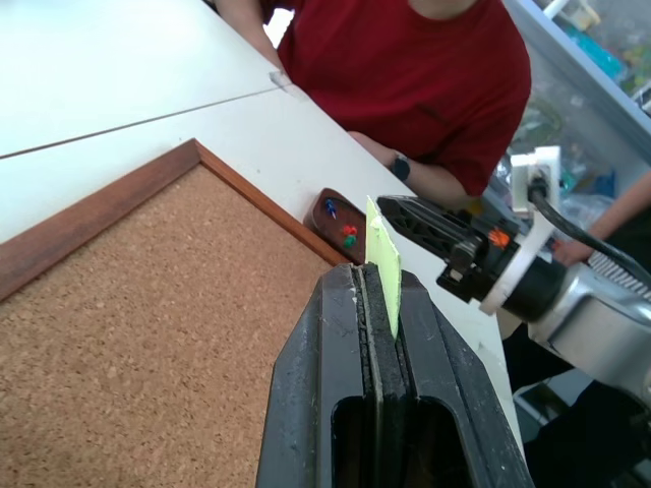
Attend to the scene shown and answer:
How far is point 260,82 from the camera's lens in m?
0.522

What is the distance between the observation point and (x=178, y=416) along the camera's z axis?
158 millimetres

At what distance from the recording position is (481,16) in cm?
63.4

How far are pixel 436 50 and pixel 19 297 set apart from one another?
2.219 ft

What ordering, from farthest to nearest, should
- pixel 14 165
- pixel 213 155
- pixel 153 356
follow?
pixel 213 155 → pixel 14 165 → pixel 153 356

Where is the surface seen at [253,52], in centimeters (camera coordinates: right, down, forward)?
(-10.6, -29.2, 59.3)

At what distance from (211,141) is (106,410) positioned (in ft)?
0.788

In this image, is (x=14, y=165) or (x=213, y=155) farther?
(x=213, y=155)

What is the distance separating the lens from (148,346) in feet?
0.556

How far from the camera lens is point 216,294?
0.699 feet

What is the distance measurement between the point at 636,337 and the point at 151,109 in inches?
14.18

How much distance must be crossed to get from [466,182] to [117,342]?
2.585 feet

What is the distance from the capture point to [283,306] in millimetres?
241

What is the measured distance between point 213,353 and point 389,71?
2.004 ft

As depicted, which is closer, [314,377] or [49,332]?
[314,377]

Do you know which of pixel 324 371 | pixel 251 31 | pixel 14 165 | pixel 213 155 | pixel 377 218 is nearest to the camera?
pixel 324 371

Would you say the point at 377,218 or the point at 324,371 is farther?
the point at 377,218

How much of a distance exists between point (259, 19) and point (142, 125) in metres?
0.508

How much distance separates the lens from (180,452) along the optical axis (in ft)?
0.492

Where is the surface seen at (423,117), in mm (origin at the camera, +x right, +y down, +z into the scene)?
(174, -232, 711)

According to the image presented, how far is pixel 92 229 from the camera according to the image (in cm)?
18.8

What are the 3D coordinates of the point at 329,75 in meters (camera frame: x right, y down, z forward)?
(0.006, -0.292, 0.676)

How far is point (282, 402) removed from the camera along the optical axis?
0.195ft
